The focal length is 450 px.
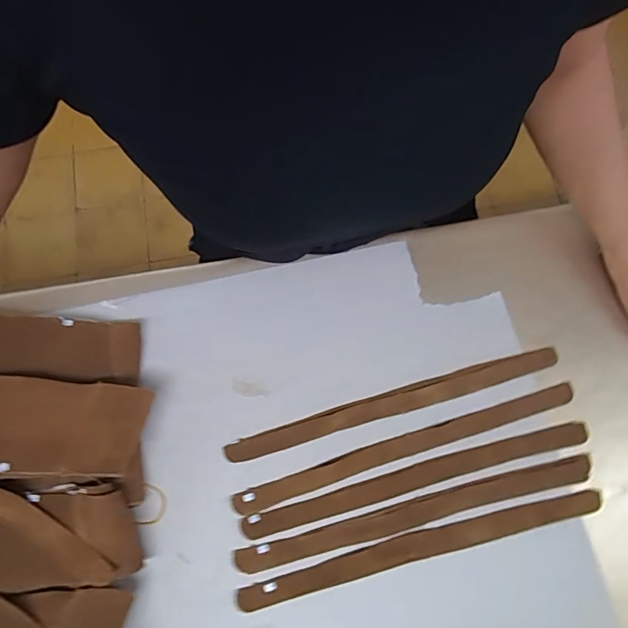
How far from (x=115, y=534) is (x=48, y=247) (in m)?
1.127

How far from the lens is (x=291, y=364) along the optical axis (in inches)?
16.92

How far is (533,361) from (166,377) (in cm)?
35.3

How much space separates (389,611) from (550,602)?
0.133m

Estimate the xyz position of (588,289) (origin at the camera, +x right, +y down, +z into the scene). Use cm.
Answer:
(27.7, -2.4, 45.4)

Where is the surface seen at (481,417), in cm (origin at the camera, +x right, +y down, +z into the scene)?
(15.7, 9.7, 41.9)

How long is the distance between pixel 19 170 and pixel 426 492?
1.417 feet

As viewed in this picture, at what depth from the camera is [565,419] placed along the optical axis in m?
0.419

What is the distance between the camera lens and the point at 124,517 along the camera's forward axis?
0.366 m

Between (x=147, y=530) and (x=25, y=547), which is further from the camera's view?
(x=147, y=530)

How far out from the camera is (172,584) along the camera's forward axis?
0.377m

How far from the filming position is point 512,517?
0.395 m

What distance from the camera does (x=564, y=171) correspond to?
0.434 meters

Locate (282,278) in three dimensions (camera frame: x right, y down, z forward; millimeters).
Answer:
(-31, -35, 449)

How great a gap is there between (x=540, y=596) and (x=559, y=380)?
0.186 meters

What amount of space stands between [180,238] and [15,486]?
3.004ft

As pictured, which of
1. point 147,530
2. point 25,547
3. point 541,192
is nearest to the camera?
point 25,547

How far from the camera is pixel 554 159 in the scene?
441mm

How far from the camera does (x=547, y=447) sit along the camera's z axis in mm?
414

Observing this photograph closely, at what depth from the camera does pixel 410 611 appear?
0.379m

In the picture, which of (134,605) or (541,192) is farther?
(541,192)

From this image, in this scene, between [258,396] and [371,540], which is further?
[258,396]

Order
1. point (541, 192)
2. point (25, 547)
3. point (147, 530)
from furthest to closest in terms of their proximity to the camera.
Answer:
point (541, 192) → point (147, 530) → point (25, 547)
